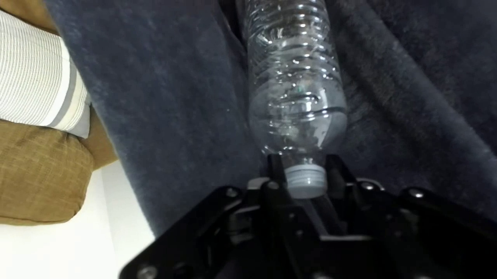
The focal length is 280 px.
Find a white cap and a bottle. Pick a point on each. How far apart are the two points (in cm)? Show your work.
White cap: at (306, 175), depth: about 15.4 cm
Bottle: at (297, 115), depth: about 16.1 cm
Difference across the image: about 3.3 cm
Depth difference = 16.1 - 15.4 = 0.7 cm
Distance = sqrt(difference across the image^2 + depth difference^2) = sqrt(3.3^2 + 0.7^2) = 3.4 cm
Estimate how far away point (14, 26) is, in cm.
73.1
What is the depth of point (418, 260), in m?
0.075
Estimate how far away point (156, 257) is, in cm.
8.5
